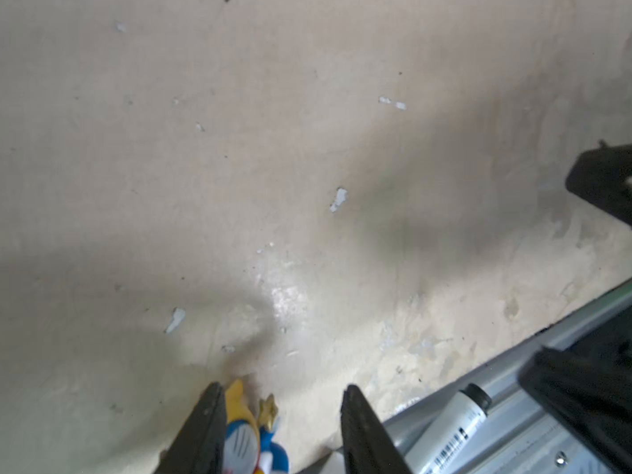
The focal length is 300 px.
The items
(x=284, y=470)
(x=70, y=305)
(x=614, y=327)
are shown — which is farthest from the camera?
(x=614, y=327)

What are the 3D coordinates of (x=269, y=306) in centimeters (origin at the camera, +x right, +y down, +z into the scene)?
(-2.0, 2.7, 12.3)

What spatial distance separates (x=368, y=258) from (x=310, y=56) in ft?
0.28

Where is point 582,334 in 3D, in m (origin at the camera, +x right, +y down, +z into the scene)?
(0.186, 0.064, 0.229)

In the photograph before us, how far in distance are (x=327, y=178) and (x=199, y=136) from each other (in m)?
0.05

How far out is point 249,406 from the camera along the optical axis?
12.3 centimetres

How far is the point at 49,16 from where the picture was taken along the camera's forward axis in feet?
0.27

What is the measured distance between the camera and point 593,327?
0.765 ft

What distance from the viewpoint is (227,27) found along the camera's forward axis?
0.345 feet

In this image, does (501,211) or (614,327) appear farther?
(614,327)

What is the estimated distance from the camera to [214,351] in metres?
0.11

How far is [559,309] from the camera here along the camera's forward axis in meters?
0.22

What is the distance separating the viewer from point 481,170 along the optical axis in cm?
17.0

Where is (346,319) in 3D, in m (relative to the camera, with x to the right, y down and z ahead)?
(0.013, 0.035, 0.140)

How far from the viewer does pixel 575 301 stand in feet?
0.73

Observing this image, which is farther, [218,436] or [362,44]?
[362,44]

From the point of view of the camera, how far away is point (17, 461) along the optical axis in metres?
0.09

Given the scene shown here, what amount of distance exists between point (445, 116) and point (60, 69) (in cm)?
16.0

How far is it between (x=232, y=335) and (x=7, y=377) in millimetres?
71

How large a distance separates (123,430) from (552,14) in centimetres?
29.0

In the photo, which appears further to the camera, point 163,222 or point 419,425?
point 419,425

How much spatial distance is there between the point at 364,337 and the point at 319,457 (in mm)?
56

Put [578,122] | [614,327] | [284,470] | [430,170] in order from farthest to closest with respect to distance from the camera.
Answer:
[614,327] > [578,122] > [430,170] > [284,470]
